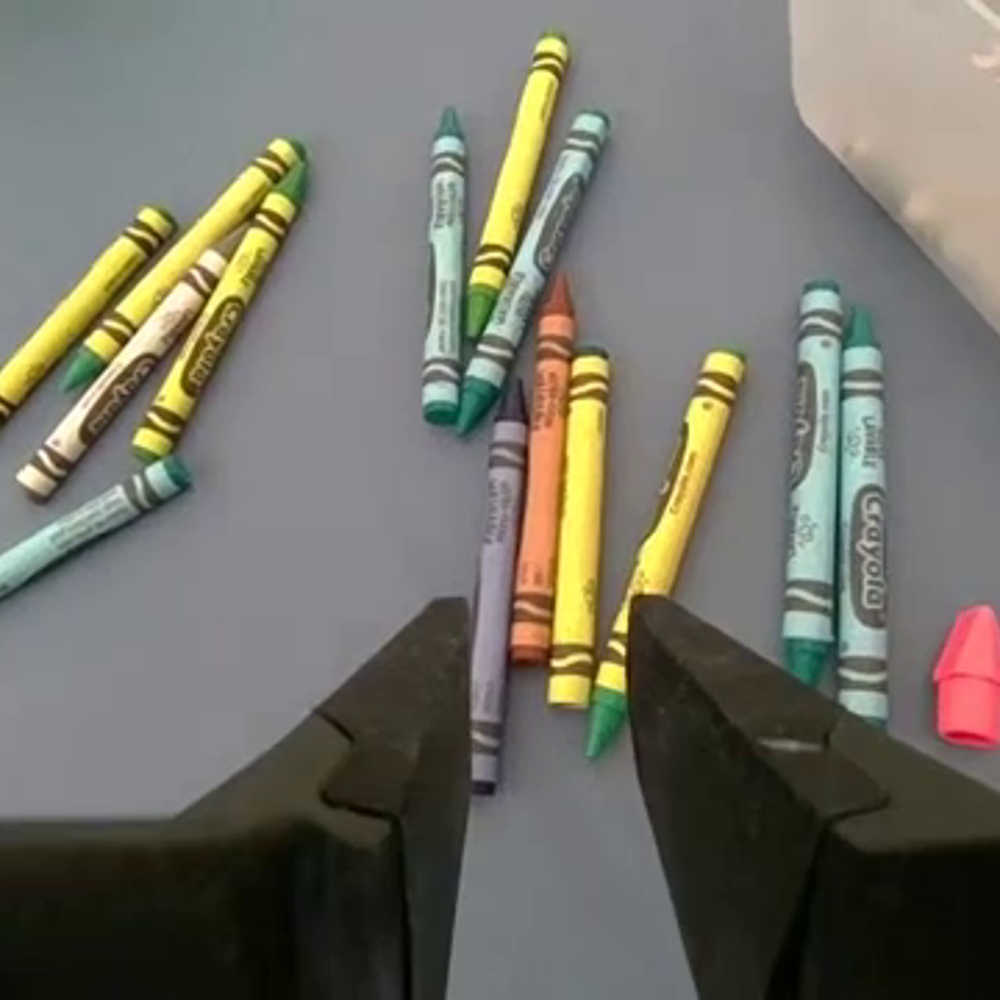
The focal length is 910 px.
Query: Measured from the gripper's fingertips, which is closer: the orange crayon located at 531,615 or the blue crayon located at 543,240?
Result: The orange crayon.
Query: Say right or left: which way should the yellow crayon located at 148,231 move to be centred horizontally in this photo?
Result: Right.
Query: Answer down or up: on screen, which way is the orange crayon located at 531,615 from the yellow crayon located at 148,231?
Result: Down.
